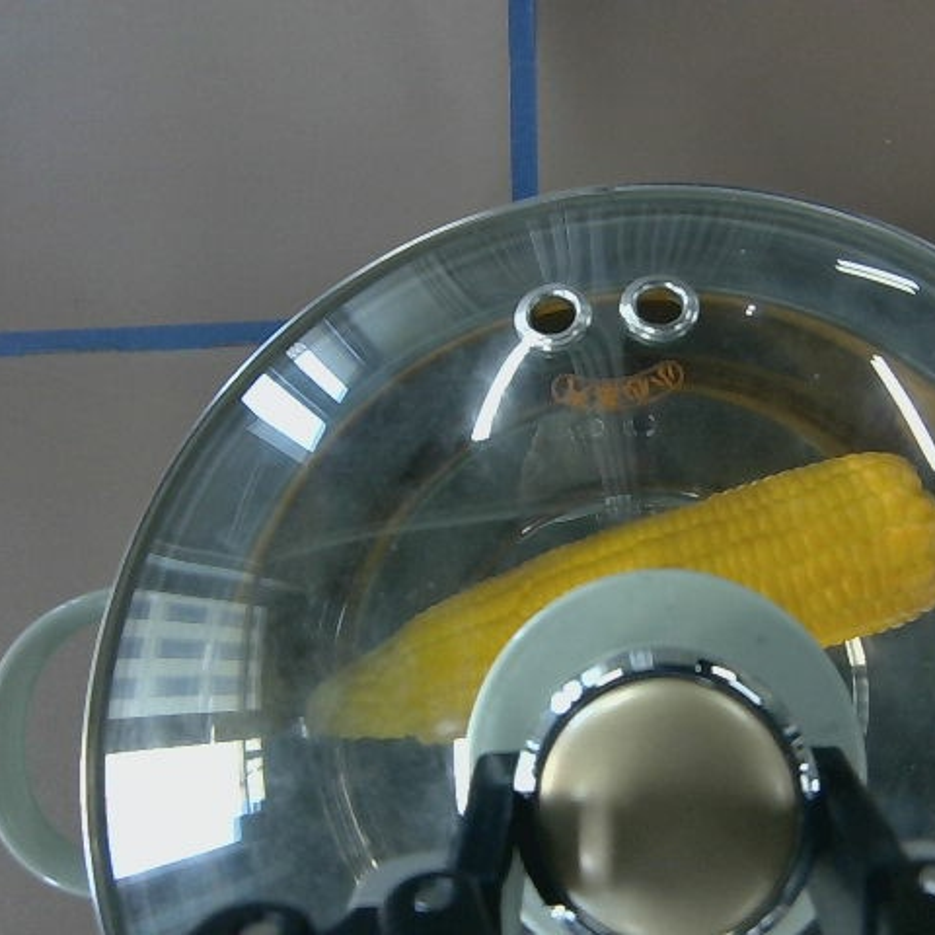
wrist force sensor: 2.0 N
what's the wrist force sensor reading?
2.0 N
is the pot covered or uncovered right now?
covered by the lid
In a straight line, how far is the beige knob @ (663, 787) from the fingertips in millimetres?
27
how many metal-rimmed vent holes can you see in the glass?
two
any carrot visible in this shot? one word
no
